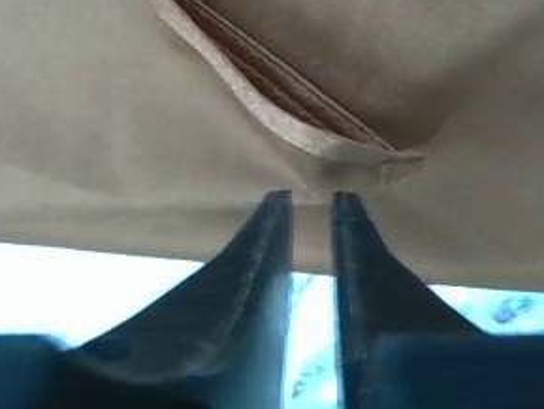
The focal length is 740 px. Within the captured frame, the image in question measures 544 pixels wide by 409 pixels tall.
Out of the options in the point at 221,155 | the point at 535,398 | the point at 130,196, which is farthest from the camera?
the point at 130,196

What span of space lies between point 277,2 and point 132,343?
0.108m

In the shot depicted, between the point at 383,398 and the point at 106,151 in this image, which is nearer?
the point at 383,398

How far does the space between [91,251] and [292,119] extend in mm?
89

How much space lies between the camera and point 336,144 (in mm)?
167

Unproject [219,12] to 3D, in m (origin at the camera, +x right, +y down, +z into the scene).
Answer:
(-0.013, -0.046, 0.176)

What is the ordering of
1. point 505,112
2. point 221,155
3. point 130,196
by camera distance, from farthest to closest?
point 130,196 > point 221,155 > point 505,112

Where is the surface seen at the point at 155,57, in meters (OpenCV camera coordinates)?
(-0.029, -0.037, 0.188)

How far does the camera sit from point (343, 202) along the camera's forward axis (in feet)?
0.471

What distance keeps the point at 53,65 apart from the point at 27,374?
0.176 metres

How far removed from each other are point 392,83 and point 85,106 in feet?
0.288

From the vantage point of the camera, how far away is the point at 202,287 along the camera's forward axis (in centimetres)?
9.9

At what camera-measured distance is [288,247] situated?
6.35 inches

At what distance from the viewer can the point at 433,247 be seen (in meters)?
0.178

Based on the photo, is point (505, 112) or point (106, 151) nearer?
point (505, 112)

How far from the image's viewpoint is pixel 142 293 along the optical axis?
0.744 ft

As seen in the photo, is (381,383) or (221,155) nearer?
(381,383)

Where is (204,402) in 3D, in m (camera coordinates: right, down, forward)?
(-0.006, 0.018, 0.070)

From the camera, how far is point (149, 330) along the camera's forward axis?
8.5 cm

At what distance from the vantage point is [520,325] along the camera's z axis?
17.8 centimetres

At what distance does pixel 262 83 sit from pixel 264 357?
0.079 meters

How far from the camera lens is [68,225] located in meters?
0.228

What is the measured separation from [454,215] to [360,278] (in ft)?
0.259
